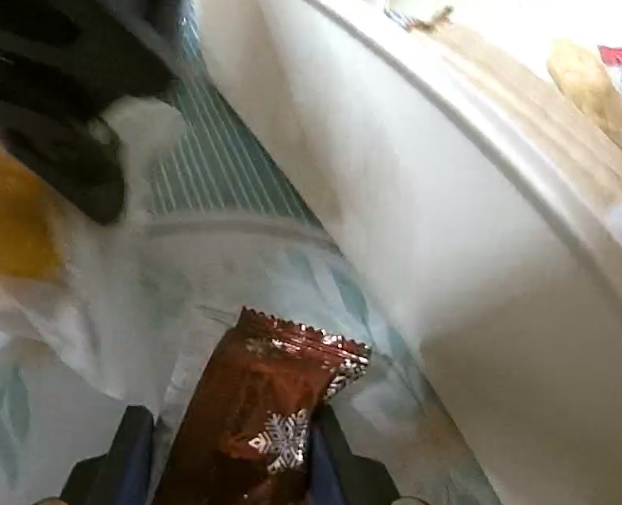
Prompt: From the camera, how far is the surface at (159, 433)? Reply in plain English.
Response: It's about 10.6 cm away.

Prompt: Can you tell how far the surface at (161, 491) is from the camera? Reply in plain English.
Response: It's about 9.4 cm away.

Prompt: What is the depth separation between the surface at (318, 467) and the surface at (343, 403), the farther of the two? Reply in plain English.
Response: Roughly 3.5 cm farther from the camera.

